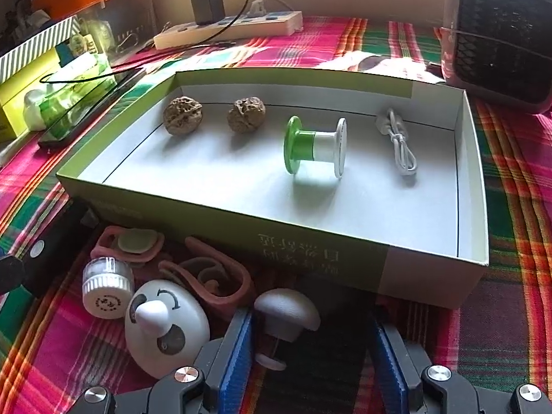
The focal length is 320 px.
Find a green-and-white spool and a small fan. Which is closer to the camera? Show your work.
Green-and-white spool: at (315, 147), depth ≈ 16.6 cm
Small fan: at (507, 39), depth ≈ 18.6 cm
Comparison: 16.6 < 18.6
Closer to the camera: green-and-white spool
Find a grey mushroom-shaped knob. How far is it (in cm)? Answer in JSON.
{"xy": [287, 311], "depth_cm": 10.7}
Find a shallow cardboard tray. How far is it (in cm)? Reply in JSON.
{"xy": [424, 273], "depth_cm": 11.1}
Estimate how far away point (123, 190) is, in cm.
13.6
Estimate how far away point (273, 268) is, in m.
0.144
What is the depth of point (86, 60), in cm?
32.1
